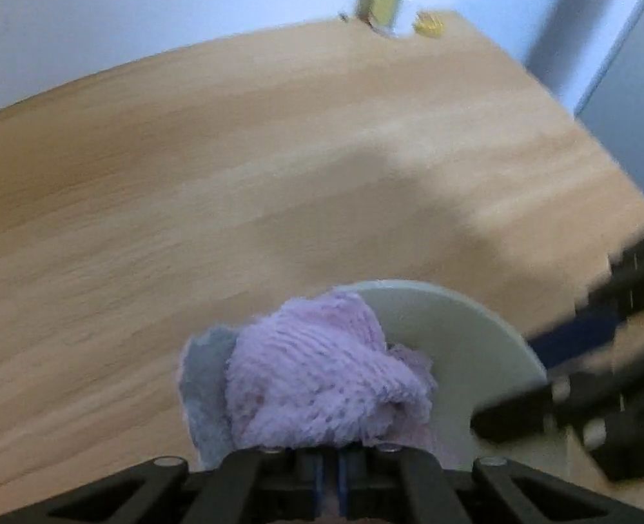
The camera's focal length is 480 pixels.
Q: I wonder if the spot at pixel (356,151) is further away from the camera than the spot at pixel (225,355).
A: Yes.
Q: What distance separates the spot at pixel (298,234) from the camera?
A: 25.3 centimeters.
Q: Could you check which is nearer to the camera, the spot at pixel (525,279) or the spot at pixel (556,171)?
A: The spot at pixel (525,279).
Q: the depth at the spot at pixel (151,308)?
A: 21.7 centimeters.
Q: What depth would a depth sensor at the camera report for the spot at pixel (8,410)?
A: 17.6 centimeters.
